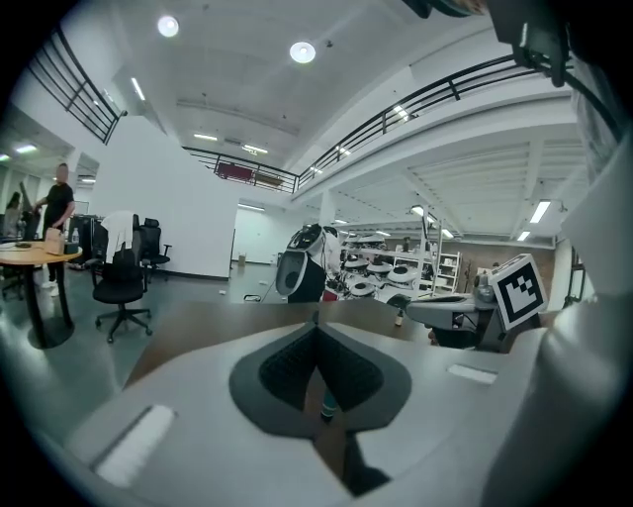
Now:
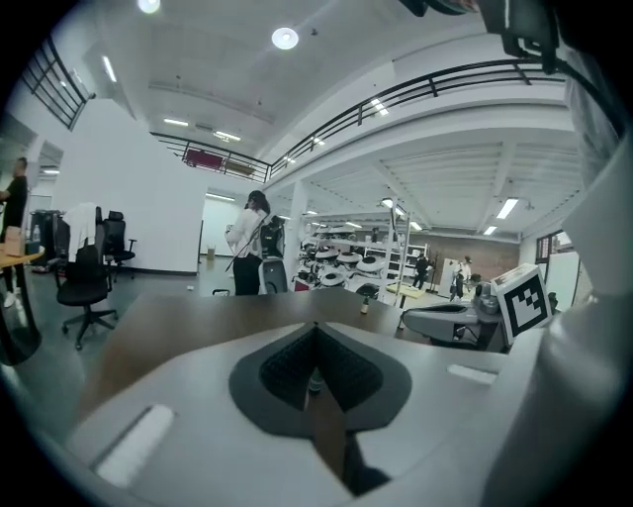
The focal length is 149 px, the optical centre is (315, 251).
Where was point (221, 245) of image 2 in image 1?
[251, 252]
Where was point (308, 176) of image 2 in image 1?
[335, 186]
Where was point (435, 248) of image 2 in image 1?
[468, 256]
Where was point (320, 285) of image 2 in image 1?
[350, 295]
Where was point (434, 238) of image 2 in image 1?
[467, 245]
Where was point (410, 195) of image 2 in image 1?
[441, 201]
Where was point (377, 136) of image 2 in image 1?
[402, 143]
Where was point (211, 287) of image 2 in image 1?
[242, 292]
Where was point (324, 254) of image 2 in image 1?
[354, 264]
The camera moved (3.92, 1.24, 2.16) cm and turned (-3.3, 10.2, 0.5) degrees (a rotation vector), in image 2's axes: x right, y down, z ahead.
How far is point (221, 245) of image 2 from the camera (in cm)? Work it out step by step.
Match in image 1: (251, 252)
Lens distortion: too large to triangulate
Estimated depth ≈ 496.6 cm
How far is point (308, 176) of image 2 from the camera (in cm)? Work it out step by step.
Match in image 1: (335, 186)
Lens distortion: small
Corrected for the turn = (335, 186) rotated by (3.3, -10.2, -0.5) degrees = (308, 176)
Parallax in x = 308 - 308 = 0 px, too small to triangulate
Estimated depth ≈ 280.2 cm
